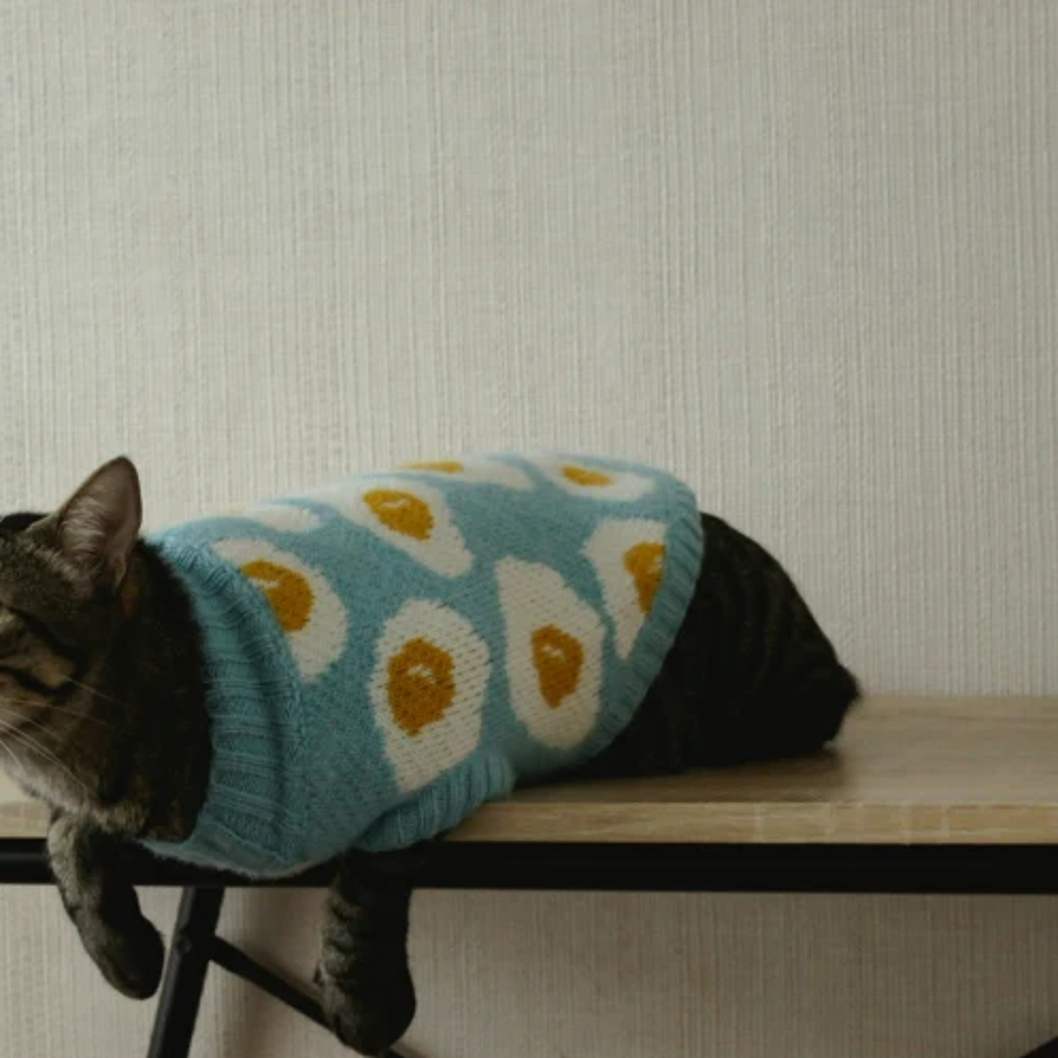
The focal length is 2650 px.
Question: From the blue knit sweater @ (x=422, y=646), how far is the cat @ (x=139, y=707)?
a) 11.7 cm
b) 5.6 cm
c) 24.4 cm
Answer: a) 11.7 cm

